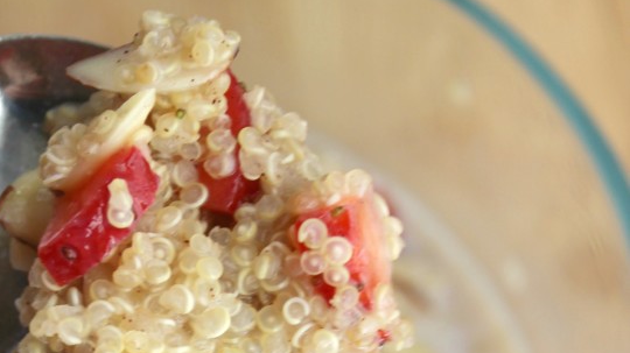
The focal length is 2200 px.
Q1. how wide the red strawberry chunk at 237,179 is? Use a full sentence.
A1. In reality, the red strawberry chunk at 237,179 is 7 mm wide.

Q2. how long is the thing, the red strawberry chunk at 237,179
Use a full sentence.
A2. The longest measurement of the red strawberry chunk at 237,179 is around 15 mm.

Q3. Depth of the sliced almond at 141,72 from the viewer? Use a full sentence.
A3. The picture puts the sliced almond at 141,72 at a depth of 234 mm.

